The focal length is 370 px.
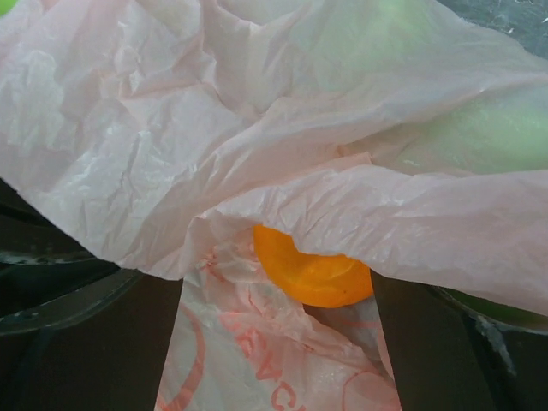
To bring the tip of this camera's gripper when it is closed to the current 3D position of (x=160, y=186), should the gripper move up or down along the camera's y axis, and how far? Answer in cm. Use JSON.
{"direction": "up", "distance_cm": 2.3}

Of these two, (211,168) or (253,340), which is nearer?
(211,168)

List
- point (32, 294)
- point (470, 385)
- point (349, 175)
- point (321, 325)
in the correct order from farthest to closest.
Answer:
point (321, 325), point (32, 294), point (349, 175), point (470, 385)

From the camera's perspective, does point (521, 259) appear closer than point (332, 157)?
Yes

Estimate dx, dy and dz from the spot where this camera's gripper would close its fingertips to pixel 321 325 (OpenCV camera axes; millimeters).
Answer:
(25, 48, 51)

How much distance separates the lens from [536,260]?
3.59 inches

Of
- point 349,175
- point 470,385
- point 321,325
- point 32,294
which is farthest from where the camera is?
point 321,325

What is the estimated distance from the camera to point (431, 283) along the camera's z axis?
9.2 cm

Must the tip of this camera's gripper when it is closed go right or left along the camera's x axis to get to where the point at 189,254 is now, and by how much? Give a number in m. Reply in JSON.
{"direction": "left", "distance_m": 0.027}

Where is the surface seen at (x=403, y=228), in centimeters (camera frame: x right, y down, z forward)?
(3.3, 0.6, 9.5)

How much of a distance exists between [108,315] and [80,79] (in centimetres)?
7.3

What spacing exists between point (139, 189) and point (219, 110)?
33 millimetres

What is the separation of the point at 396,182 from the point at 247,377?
15.7 cm

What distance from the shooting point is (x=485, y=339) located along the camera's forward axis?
0.066m

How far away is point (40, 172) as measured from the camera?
10.9 cm

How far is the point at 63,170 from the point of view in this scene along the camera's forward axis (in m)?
0.109

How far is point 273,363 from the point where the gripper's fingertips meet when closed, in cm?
8.8

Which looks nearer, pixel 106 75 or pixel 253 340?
pixel 106 75

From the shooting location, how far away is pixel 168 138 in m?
0.109

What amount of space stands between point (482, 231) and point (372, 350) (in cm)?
13.2

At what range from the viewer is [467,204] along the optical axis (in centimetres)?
9.4

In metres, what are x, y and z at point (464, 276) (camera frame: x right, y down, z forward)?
(0.047, 0.017, 0.090)

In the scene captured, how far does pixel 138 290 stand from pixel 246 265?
109mm

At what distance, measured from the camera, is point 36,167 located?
0.358ft

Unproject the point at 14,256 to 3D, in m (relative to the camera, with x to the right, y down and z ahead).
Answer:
(-0.079, 0.016, 0.113)

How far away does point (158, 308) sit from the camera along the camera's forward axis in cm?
11.9

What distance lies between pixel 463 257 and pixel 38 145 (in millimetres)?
122
